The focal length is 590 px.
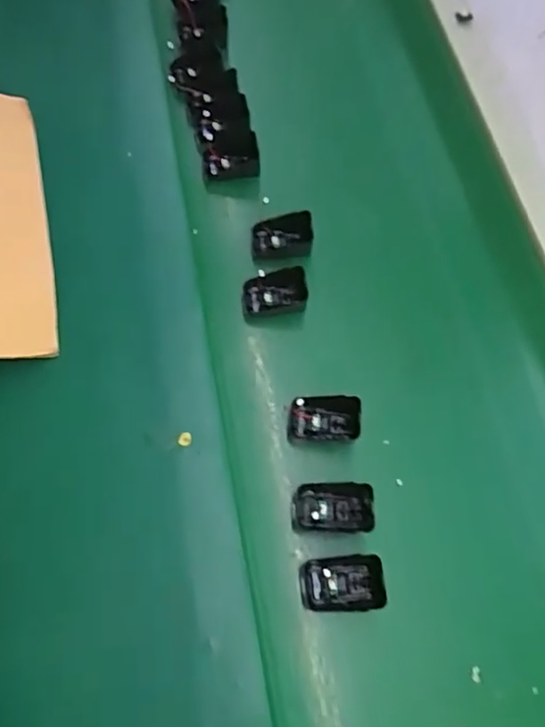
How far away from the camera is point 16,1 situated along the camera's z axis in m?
1.204

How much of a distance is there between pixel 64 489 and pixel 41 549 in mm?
58

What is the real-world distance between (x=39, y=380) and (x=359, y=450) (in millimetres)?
348

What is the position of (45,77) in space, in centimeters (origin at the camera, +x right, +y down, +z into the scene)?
(-57.3, -71.8, 138.7)

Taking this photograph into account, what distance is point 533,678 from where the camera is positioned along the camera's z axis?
0.548 meters

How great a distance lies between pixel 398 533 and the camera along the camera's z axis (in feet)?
2.062

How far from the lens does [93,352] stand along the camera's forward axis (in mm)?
589

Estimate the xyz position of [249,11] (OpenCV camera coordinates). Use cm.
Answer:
(-6.0, -80.3, 128.0)

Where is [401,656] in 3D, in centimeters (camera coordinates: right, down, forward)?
(11.7, 27.3, 57.8)

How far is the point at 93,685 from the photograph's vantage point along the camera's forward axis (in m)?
0.534

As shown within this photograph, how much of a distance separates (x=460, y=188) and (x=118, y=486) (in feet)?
1.655

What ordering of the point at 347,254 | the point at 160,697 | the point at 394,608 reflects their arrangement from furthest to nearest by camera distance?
the point at 347,254, the point at 394,608, the point at 160,697

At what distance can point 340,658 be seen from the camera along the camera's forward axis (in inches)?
23.06

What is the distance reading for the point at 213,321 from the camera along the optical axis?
61.8 centimetres

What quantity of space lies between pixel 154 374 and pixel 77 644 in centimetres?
25.7

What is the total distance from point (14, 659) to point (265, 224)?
1.617 ft

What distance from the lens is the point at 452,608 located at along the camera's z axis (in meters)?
0.590

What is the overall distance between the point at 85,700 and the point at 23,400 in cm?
27.7

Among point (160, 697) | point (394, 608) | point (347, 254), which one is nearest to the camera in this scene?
point (160, 697)

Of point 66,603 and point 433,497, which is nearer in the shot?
point 66,603

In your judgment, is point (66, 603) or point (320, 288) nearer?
point (66, 603)

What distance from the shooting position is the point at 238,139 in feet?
2.289

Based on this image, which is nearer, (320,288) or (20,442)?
(20,442)
